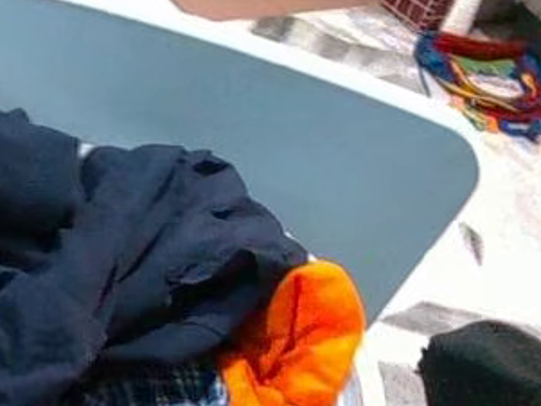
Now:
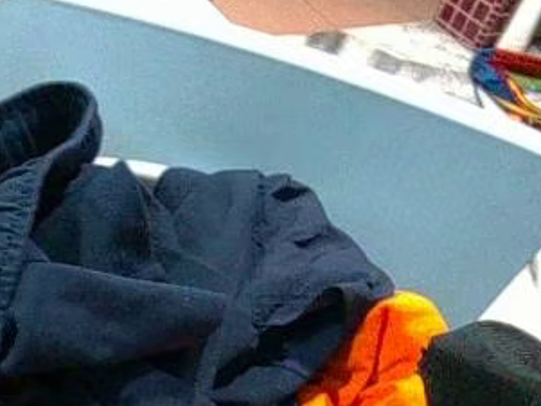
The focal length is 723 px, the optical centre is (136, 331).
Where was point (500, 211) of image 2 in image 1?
[415, 182]
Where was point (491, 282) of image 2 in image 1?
[408, 254]
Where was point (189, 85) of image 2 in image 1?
[114, 64]
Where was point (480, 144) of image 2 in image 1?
[393, 118]
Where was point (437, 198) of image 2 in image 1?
[356, 171]
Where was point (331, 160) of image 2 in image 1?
[254, 136]
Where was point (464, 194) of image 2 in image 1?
[381, 167]
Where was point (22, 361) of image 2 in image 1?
out of view
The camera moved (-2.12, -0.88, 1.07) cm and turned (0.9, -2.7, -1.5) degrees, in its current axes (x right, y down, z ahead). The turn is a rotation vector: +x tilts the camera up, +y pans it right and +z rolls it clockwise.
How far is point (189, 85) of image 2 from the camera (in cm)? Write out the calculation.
Match in image 1: (114, 64)
Lens distortion: small
With the camera's turn undone = (114, 64) rotated by (-0.9, 2.7, 1.5) degrees = (155, 77)
Disparity in x = 155 - 189 = -34 px
Pixels from centre = 155 - 136 = 19 px
Depth = (focal length * move right - pixels from centre * move ahead) / disparity = (723 * (-2.12) - 19 * 1.07) / (-34) = (-1532.76 - 20.33) / (-34) = -1553.09 / (-34) = 45.7 cm
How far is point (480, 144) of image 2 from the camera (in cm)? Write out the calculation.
Match in image 1: (393, 118)
Lens distortion: small
With the camera's turn undone = (393, 118) rotated by (-0.9, 2.7, 1.5) degrees = (436, 134)
Disparity in x = 436 - 480 = -44 px
Pixels from centre = 436 - 136 = 300 px
Depth = (focal length * move right - pixels from centre * move ahead) / disparity = (723 * (-2.12) - 300 * 1.07) / (-44) = (-1532.76 - 321) / (-44) = -1853.76 / (-44) = 42.1 cm
